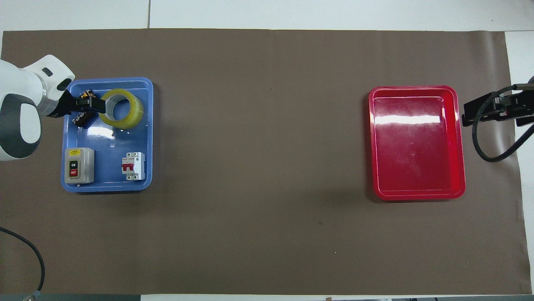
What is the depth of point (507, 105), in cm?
40.2
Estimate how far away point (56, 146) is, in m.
0.857
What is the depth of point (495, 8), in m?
0.911
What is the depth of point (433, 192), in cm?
83.6
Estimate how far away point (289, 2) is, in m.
0.916
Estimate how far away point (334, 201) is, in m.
0.842
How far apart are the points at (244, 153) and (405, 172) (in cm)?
48.1
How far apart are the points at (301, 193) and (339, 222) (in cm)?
13.9
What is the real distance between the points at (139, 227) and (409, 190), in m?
0.793
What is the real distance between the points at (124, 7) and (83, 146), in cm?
46.1
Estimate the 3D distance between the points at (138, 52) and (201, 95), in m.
0.240
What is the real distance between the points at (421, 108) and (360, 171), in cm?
27.3
